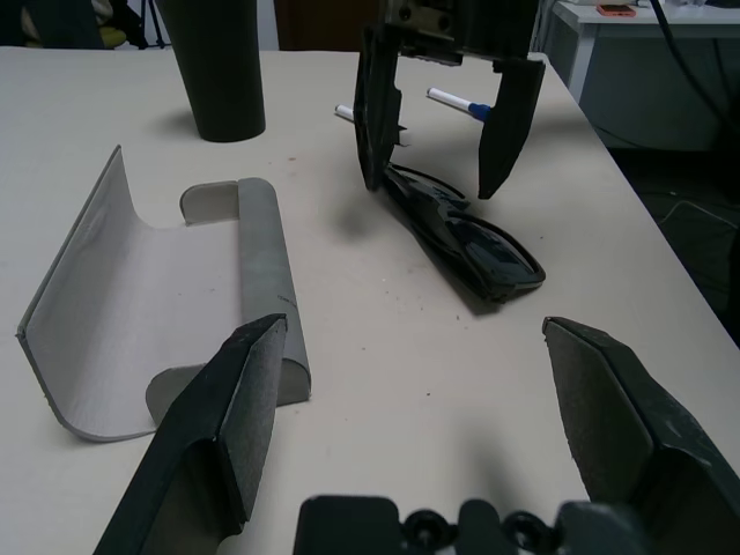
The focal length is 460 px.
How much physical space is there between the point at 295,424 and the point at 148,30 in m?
2.446

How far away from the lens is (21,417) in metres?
0.168

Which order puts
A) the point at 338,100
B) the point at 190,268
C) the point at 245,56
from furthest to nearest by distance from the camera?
the point at 338,100
the point at 245,56
the point at 190,268

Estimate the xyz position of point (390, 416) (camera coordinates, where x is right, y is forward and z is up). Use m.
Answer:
(0.007, 0.164, -0.049)

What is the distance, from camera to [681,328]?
19.4cm

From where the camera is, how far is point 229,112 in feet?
1.230

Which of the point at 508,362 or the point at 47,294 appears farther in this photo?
the point at 508,362

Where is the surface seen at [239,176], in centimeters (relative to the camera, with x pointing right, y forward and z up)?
(-9.6, 33.3, 7.8)

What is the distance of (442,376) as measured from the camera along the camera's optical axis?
0.179m

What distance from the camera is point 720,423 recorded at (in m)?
0.157

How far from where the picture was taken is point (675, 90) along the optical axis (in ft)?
5.827

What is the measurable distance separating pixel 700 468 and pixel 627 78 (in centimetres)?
211.3

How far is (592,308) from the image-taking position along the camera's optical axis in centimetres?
20.7

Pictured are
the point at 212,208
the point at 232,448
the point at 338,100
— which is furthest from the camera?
the point at 338,100

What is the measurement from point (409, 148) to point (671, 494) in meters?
0.330

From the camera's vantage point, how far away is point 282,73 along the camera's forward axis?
1.910 ft

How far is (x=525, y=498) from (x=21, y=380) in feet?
0.644

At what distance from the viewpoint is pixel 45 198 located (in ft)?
1.024

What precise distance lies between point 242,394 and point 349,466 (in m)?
0.076

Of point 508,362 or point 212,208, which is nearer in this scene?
point 508,362

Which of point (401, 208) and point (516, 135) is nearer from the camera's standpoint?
point (516, 135)

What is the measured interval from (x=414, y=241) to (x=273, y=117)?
0.845 feet

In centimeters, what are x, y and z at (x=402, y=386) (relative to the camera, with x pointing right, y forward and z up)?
(1.2, 17.5, -4.1)
